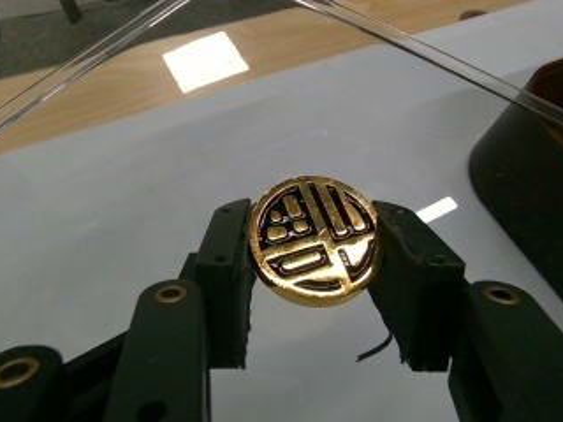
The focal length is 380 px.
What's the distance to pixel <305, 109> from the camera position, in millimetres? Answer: About 261 millimetres
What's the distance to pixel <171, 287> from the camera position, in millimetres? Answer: About 70 millimetres
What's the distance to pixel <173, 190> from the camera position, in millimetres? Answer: About 221 millimetres
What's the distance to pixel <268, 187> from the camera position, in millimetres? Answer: About 228 millimetres
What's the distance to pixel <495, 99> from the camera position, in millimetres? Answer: About 286 millimetres
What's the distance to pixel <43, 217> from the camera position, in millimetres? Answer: About 205 millimetres
